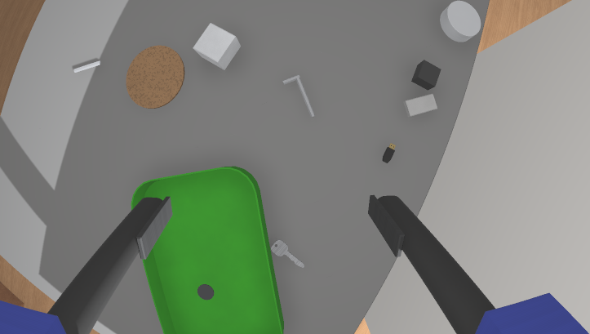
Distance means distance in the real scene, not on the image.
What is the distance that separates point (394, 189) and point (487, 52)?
0.892m

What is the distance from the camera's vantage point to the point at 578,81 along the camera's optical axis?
465 mm

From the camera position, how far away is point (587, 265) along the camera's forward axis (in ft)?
1.065

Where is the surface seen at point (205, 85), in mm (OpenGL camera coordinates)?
(-125, 115, -422)

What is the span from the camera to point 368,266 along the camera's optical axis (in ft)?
1.406

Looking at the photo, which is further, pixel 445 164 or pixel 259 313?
pixel 445 164

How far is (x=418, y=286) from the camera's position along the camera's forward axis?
0.837 metres

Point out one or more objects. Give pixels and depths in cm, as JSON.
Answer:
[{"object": "block", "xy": [217, 46], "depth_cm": 37.8}, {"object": "tray", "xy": [218, 260], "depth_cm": 42.7}, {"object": "plug", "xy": [388, 153], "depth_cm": 41.5}, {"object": "coin", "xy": [206, 291], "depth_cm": 42.7}, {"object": "hex key", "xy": [303, 92], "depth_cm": 41.6}]

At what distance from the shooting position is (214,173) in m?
0.423

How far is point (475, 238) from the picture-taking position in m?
0.676

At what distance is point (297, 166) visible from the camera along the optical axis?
1.393 feet

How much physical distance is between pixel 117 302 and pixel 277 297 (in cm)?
27.5

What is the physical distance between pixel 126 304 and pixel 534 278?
2.333 ft

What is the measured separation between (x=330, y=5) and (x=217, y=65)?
0.609 ft

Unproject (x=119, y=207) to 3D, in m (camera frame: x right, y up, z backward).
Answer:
(-0.267, -0.061, -0.429)

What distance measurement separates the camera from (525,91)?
663 millimetres
